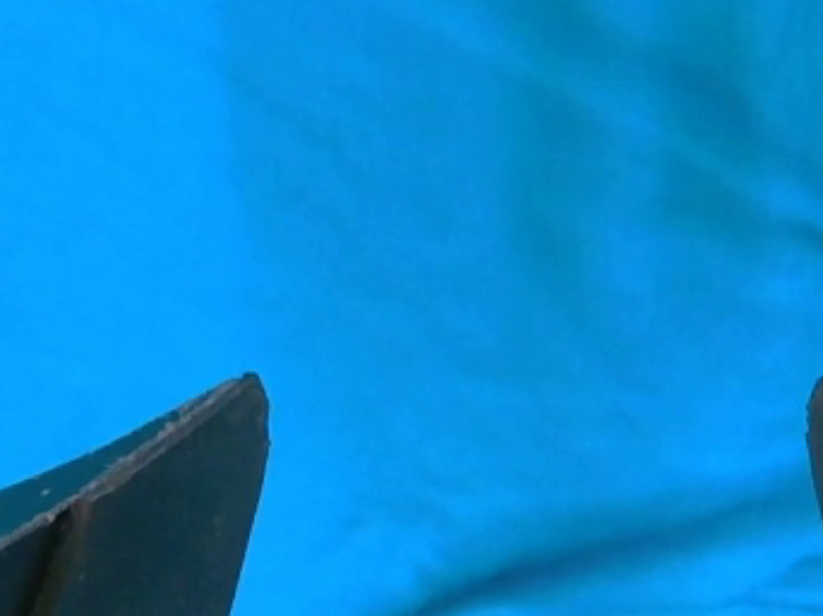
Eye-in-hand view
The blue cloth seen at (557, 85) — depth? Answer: 27.3 centimeters
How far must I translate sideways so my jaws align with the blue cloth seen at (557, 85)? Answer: right: 0.5 centimeters
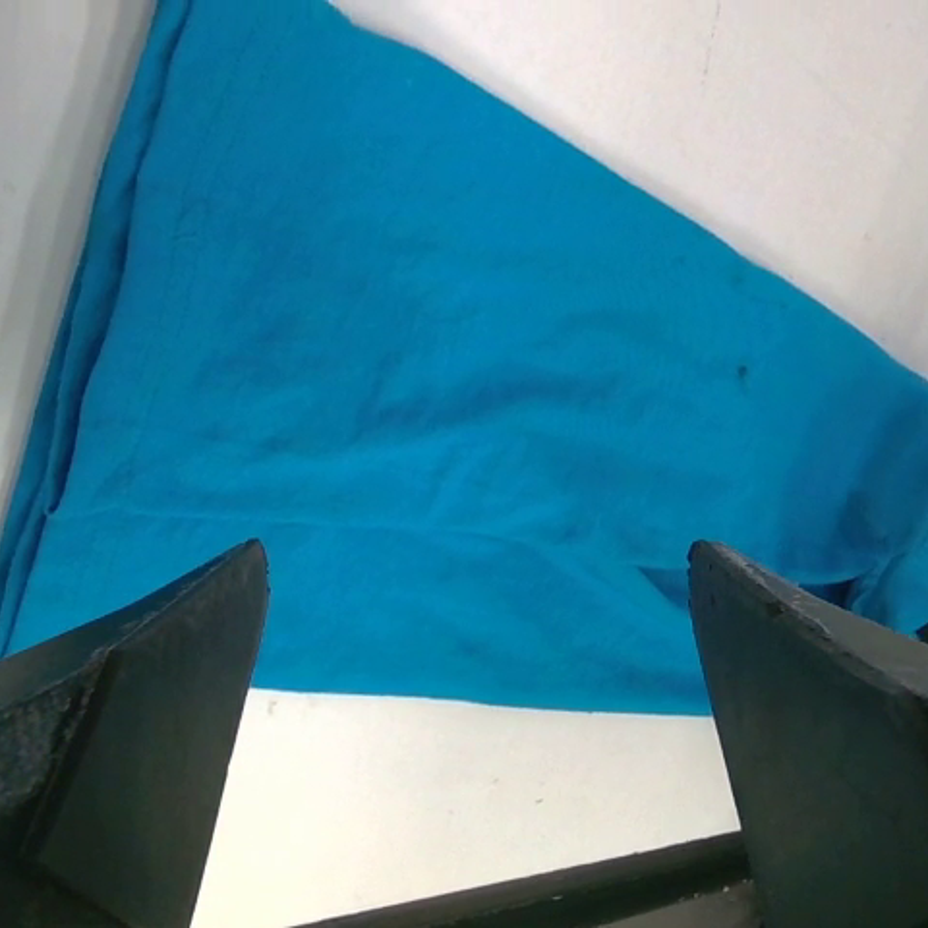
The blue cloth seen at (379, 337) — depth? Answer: 22.4 centimeters
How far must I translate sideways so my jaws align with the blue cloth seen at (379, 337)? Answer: left: 2.8 centimeters
